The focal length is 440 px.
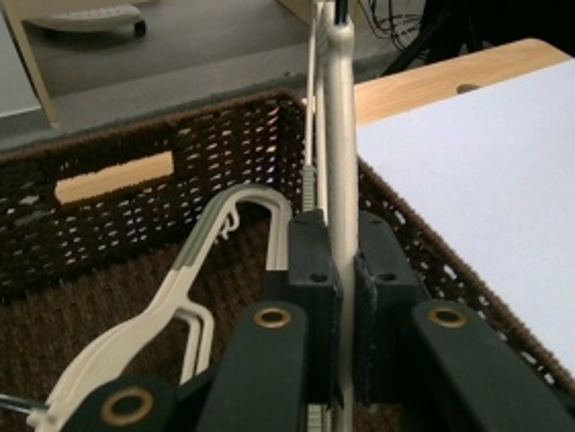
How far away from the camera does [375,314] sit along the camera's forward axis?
0.08 m

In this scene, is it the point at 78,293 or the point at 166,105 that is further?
the point at 166,105

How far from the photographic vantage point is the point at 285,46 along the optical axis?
1817mm

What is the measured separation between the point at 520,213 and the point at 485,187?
43mm

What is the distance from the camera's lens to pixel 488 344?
0.209ft

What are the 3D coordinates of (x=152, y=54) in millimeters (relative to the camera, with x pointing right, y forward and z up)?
(-512, 1675, 612)

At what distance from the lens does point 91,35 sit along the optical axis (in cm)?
171.8

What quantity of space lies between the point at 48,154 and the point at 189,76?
1.43 metres

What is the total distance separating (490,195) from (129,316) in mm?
355

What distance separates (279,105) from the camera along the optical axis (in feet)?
1.08

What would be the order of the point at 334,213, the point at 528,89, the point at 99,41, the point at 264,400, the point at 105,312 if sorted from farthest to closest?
the point at 99,41 → the point at 528,89 → the point at 105,312 → the point at 334,213 → the point at 264,400

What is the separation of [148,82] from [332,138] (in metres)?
1.61

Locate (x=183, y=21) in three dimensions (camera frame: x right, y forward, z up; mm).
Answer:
(-441, 1868, 821)

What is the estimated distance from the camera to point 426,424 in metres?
0.07

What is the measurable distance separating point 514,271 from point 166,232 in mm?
299

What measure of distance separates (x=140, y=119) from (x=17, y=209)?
3.995 ft

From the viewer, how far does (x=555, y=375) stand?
19.7 centimetres

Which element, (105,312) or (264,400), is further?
(105,312)

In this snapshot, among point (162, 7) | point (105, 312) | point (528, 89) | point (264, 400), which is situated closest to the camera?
point (264, 400)

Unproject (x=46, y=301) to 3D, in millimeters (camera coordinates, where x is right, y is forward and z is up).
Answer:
(-174, 317, -62)

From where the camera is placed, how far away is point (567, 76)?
635mm

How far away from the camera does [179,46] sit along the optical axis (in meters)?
1.73

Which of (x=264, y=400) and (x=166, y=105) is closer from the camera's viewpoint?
(x=264, y=400)
